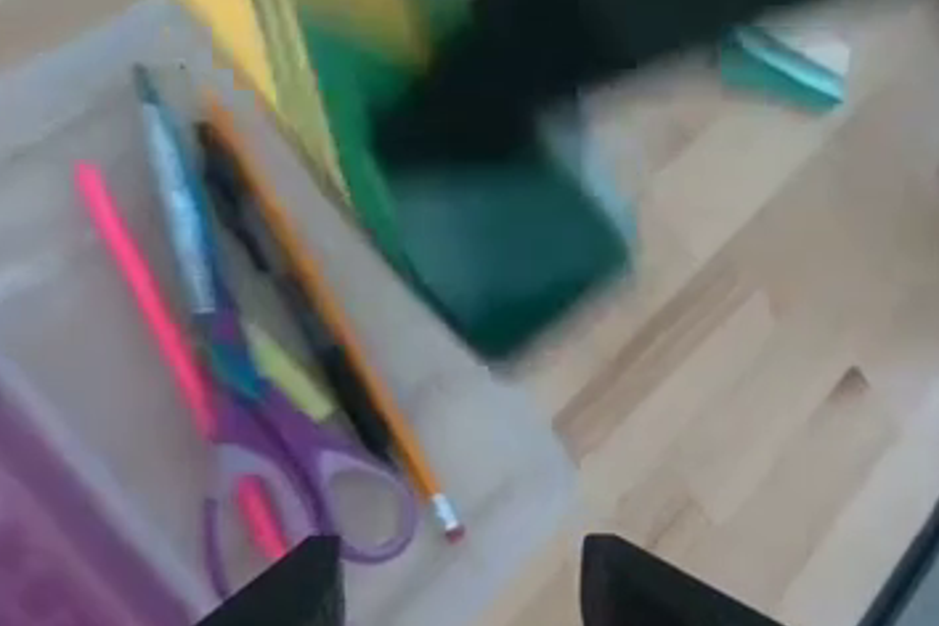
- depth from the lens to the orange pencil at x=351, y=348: 30.6 centimetres
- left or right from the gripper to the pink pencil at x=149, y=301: left
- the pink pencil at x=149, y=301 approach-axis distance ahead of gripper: 17.5 centimetres
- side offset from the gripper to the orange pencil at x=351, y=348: left: 2.4 centimetres
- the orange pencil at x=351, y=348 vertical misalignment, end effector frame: down: 2.3 centimetres
